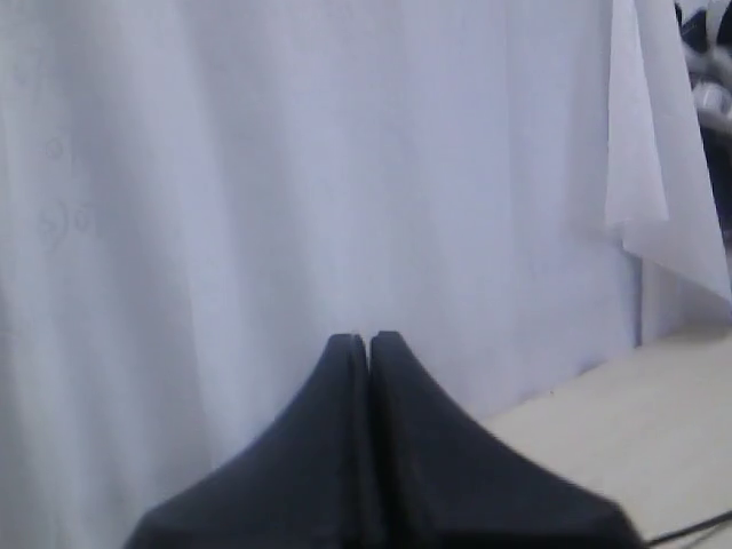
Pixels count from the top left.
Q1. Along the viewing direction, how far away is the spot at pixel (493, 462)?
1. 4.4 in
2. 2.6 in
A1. 2

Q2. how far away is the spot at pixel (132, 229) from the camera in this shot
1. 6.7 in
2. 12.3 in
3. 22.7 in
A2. 3

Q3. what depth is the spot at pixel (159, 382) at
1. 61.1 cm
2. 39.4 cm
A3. 1

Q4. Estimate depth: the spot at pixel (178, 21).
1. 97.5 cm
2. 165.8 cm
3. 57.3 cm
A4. 3

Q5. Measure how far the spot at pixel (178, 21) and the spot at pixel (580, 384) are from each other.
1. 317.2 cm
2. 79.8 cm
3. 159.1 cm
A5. 2

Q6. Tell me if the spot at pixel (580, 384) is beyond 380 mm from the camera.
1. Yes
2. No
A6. 1

